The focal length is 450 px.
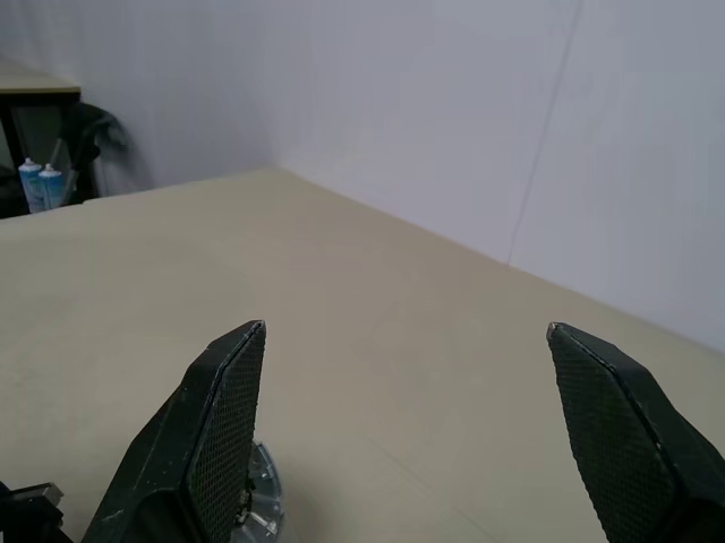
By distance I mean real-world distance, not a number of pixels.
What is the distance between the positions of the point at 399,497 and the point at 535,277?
437mm

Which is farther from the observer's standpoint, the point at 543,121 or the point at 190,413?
the point at 543,121

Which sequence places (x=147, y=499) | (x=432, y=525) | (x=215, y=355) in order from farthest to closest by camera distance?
(x=432, y=525)
(x=215, y=355)
(x=147, y=499)

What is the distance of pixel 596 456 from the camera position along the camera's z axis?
0.271 feet

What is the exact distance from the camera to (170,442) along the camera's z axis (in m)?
0.067

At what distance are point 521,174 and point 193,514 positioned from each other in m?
0.607

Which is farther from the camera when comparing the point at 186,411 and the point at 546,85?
the point at 546,85

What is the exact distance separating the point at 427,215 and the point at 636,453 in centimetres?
65.4

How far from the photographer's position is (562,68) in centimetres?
52.7

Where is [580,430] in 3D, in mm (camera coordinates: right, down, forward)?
(45, 33, 89)

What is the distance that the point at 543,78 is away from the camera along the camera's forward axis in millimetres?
543

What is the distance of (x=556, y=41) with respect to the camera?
1.712 feet

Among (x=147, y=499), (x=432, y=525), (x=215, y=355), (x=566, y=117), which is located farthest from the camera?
(x=566, y=117)

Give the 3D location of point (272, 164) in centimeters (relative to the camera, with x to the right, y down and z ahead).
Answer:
(-16.8, -21.0, 90.9)

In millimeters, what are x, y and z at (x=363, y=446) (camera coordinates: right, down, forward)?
(5, 125, 314)

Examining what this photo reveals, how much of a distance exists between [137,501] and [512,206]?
61.9cm

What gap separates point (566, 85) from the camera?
1.732ft

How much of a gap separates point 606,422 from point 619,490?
0.011 m

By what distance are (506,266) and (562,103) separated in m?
0.229

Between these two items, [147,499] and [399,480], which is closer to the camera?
[147,499]

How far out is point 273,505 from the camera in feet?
0.680

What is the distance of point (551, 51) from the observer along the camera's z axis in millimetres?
529

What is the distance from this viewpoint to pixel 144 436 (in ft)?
0.226
